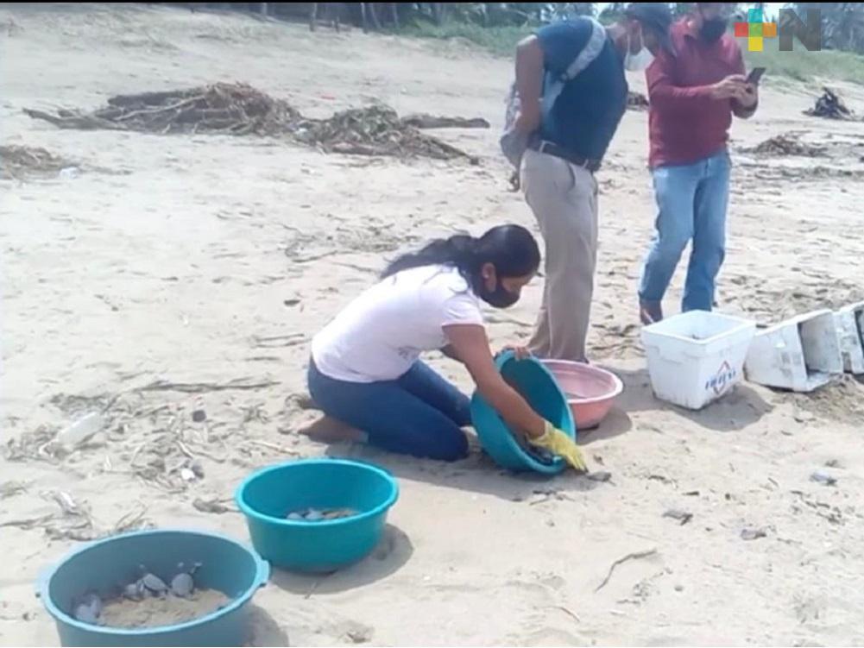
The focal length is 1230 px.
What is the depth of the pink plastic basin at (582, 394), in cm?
502.0
